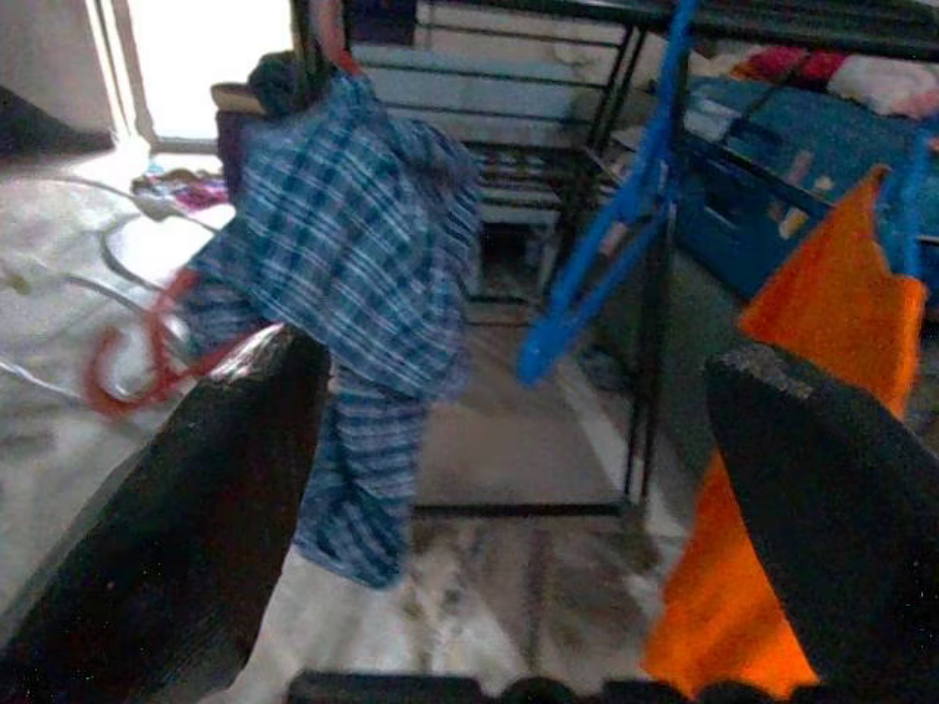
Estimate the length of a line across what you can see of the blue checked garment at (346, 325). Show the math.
Real size ≈ 18.3 cm
Opposite edges: (203, 276), (466, 366)
Size in the image = √((466 - 203)² + (366 - 276)²) = 278 px
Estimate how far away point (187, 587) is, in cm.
6.1
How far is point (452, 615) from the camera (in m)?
0.817
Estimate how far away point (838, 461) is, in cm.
7.1
